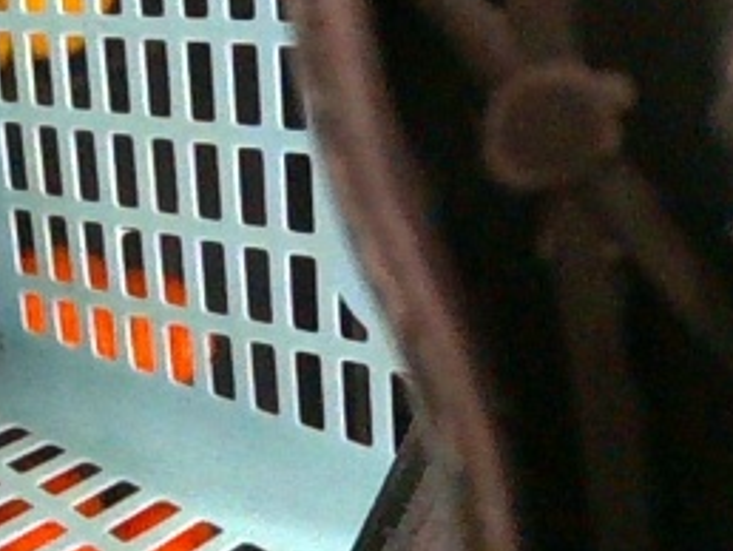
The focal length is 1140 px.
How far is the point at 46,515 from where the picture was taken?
0.305 m

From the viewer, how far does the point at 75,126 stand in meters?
0.319

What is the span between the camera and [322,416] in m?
0.300

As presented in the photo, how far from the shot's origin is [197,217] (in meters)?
0.297

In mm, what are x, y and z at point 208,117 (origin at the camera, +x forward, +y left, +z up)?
(298, 41, 42)

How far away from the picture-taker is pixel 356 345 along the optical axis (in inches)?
11.32

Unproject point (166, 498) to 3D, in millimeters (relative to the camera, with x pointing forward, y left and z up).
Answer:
(302, 52, -58)

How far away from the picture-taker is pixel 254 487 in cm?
31.3

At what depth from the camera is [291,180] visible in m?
0.287

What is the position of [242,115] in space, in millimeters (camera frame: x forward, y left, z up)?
(291, 32, 42)

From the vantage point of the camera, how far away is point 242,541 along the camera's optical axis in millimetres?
300

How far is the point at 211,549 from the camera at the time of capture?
0.284m
